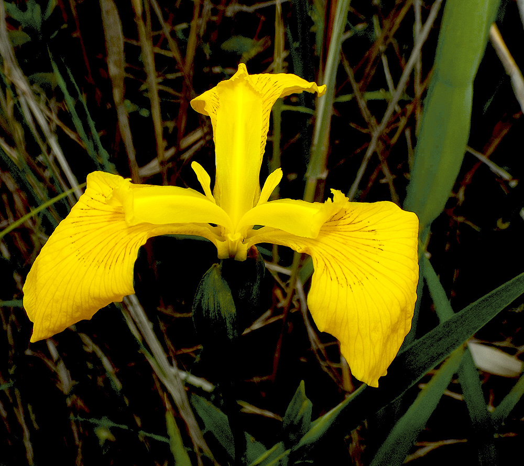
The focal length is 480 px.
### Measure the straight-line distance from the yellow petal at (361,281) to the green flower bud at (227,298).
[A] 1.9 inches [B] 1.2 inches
[B]

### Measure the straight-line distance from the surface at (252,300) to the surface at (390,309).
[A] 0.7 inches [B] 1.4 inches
[B]

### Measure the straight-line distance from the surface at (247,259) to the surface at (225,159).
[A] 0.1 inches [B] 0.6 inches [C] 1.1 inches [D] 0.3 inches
[C]

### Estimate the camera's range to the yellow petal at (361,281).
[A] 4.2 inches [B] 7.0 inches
[A]

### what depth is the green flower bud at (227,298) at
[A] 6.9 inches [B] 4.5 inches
[B]

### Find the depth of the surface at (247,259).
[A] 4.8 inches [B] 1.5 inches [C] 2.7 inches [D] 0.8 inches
[A]

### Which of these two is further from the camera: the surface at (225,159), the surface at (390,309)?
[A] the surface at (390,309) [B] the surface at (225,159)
[B]

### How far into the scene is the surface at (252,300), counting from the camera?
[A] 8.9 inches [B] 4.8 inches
[B]

